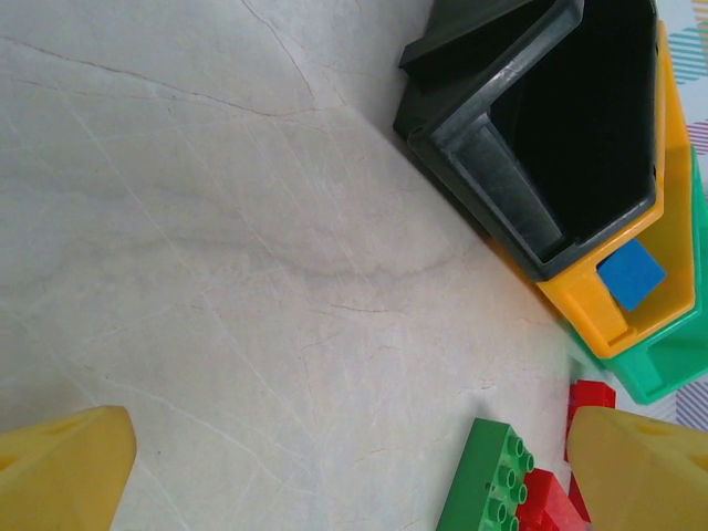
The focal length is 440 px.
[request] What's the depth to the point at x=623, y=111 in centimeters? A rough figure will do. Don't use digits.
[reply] twenty-four centimetres
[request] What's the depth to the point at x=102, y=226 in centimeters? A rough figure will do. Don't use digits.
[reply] eleven centimetres
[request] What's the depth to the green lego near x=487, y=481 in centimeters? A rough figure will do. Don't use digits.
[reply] twenty centimetres
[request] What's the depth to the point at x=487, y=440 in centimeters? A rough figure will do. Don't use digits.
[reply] twenty-two centimetres
